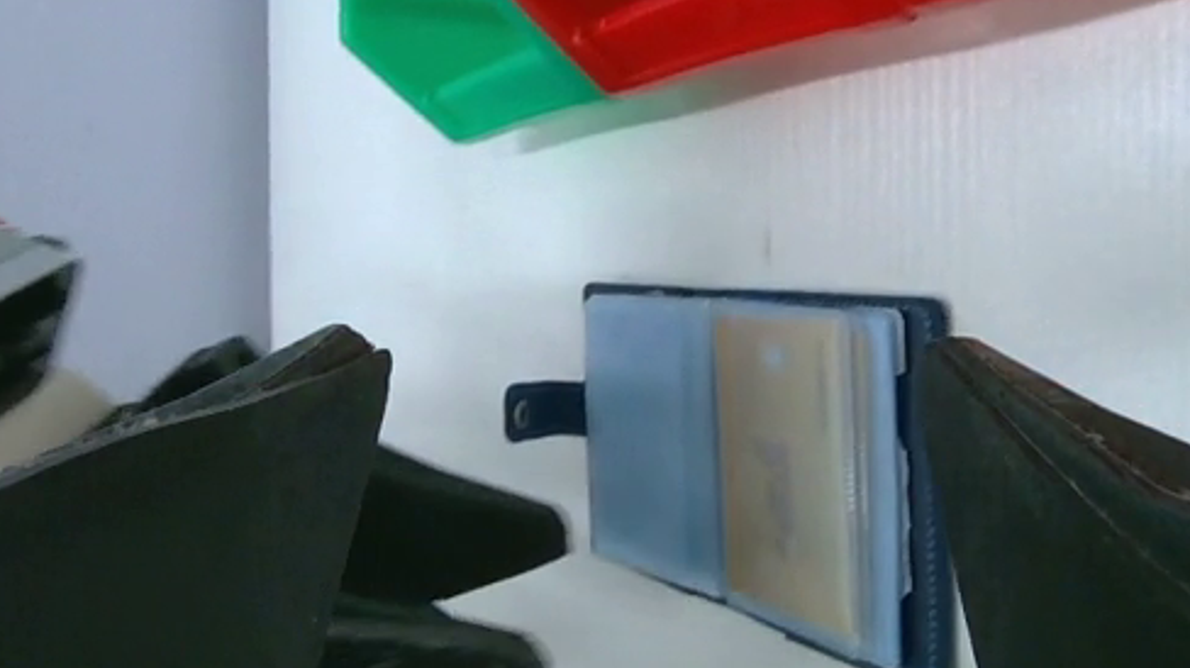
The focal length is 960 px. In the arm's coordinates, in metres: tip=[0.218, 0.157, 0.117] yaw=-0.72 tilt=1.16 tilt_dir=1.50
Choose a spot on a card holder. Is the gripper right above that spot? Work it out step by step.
Card holder: pixel (752, 420)
Where the gripper would land: (1057, 294)
Error right in the picture ≈ -0.091 m
Error up in the picture ≈ -0.046 m
Picture right, in the arm's axes = (cos(yaw), sin(yaw)) = (cos(-0.72), sin(-0.72)) = (0.752, -0.659)
Picture up, in the arm's axes = (-sin(yaw), cos(yaw)) = (0.659, 0.752)
Move = error right × picture right + error up × picture up = -0.091 × (0.752, -0.659) + (-0.046) × (0.659, 0.752) = (-0.099, 0.025) m
New position = tip + move = (0.218, 0.157) + (-0.099, 0.025) = (0.119, 0.182) m
Length of the move = √((-0.099)² + 0.025²) = 0.102 m
Lined up (within 0.02 m)? 0.102 ≥ 0.02, so no
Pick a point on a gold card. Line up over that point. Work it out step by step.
Gold card: pixel (783, 366)
Where the gripper would land: (1057, 294)
Error right in the picture ≈ -0.079 m
Error up in the picture ≈ -0.028 m
Picture right, in the arm's axes = (cos(yaw), sin(yaw)) = (cos(-0.72), sin(-0.72)) = (0.752, -0.659)
Picture up, in the arm's axes = (-sin(yaw), cos(yaw)) = (0.659, 0.752)
Move = error right × picture right + error up × picture up = -0.079 × (0.752, -0.659) + (-0.028) × (0.659, 0.752) = (-0.078, 0.031) m
New position = tip + move = (0.218, 0.157) + (-0.078, 0.031) = (0.140, 0.188) m
Length of the move = √((-0.078)² + 0.031²) = 0.084 m
Lined up to begin with (within 0.02 m)? 0.084 ≥ 0.02, so no
